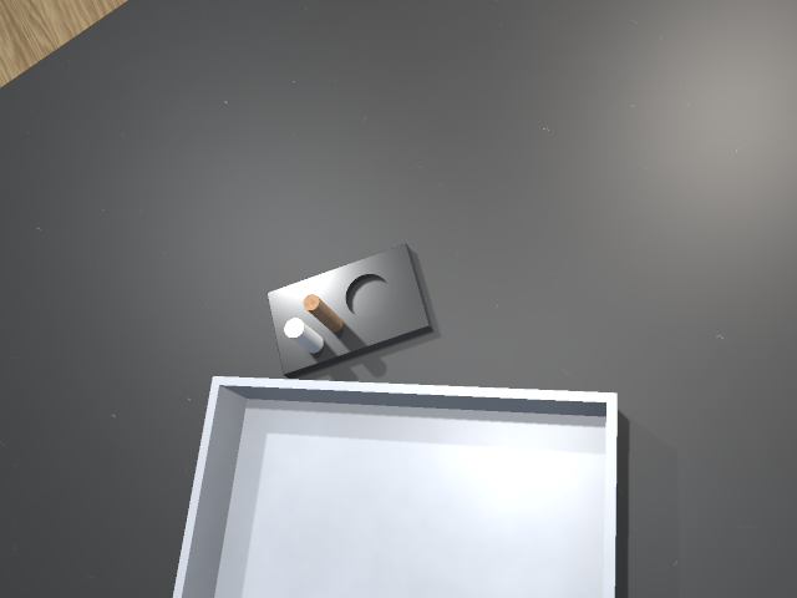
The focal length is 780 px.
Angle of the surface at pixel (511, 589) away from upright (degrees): 90°
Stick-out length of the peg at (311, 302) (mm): 53 mm
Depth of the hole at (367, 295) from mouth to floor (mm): 8 mm
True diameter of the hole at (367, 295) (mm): 36 mm
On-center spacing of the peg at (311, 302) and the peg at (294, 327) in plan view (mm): 22 mm
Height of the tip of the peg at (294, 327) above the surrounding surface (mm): 41 mm
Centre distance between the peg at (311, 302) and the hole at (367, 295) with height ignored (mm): 34 mm
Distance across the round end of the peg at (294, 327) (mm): 15 mm
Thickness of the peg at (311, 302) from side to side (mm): 12 mm
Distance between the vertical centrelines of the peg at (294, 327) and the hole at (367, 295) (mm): 56 mm
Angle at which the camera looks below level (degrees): 65°
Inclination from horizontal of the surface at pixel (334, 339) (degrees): 0°
